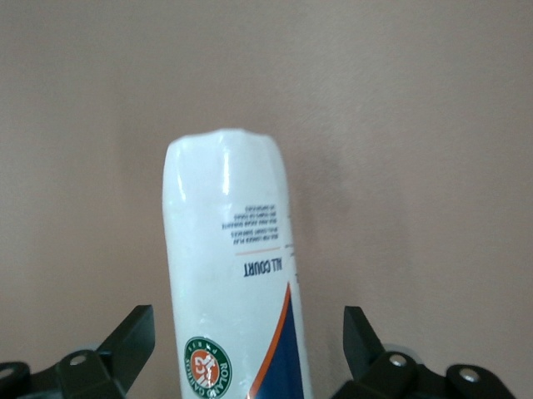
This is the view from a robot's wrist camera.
> State the distance between the gripper fingertips and the can at 229,250. In centimeters, please. A rough figure will do.
approximately 4 cm
